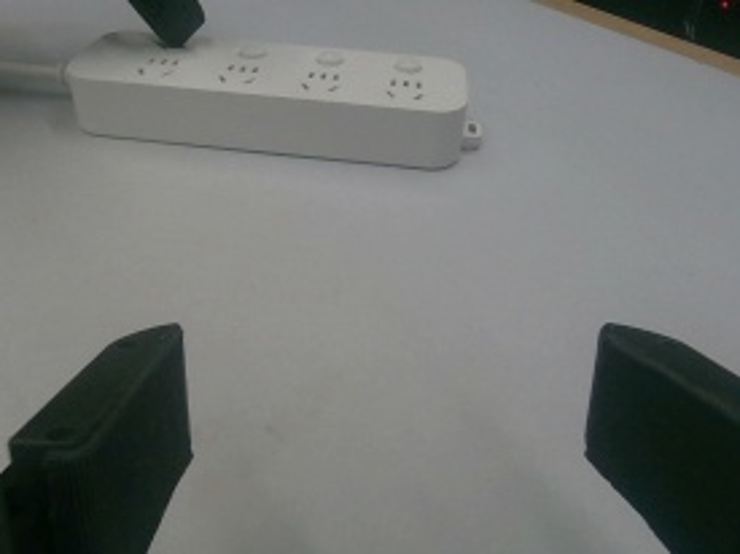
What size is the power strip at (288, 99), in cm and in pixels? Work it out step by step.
True size ≈ 19.7 cm
Opposite edges: (67, 78), (466, 116)
Size in pixels = √((466 − 67)² + (116 − 78)²) = 401 px
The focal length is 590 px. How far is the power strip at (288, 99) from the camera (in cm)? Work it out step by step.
Distance from the camera = focal length × true size / size in pixels = 590 × 19.7 / 401 = 29.0 cm
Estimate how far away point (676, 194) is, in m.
0.292
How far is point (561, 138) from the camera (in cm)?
33.0
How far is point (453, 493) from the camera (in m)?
0.168
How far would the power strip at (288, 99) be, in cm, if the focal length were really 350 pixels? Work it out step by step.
Distance from the camera = focal length × true size / size in pixels = 350 × 19.7 / 401 = 17.2 cm
